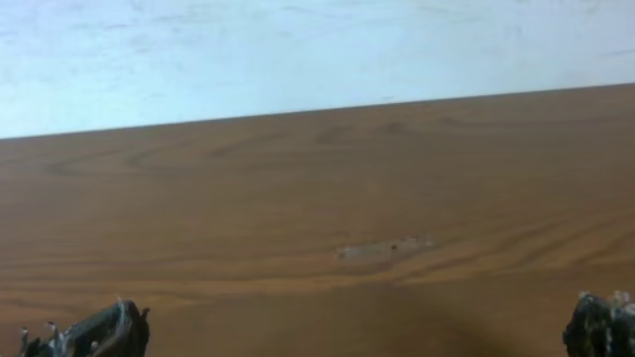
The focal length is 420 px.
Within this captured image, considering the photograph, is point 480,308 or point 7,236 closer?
point 480,308

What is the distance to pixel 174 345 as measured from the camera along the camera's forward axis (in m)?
0.300

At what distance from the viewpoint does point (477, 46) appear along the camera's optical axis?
0.573 metres

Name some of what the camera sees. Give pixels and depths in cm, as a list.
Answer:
- pale scuff [385,248]: 36.0 cm

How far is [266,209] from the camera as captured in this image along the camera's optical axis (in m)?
0.429

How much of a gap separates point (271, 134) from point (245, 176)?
103mm

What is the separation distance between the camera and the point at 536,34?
564 mm

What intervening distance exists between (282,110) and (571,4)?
1.375ft

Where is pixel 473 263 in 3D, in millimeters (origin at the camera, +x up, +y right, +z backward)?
(-69, 127, -332)

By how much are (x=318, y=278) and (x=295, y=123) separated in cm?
29.7

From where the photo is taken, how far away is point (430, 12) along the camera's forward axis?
551mm

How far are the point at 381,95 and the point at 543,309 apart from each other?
1.284 feet

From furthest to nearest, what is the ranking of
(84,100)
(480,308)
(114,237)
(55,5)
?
1. (84,100)
2. (55,5)
3. (114,237)
4. (480,308)

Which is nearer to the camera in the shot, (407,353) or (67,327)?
(407,353)

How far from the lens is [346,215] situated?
0.404m

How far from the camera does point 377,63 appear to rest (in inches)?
23.01

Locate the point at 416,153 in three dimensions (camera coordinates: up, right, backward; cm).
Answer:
(3.0, 11.7, -49.1)

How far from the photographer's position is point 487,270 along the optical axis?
0.324 m
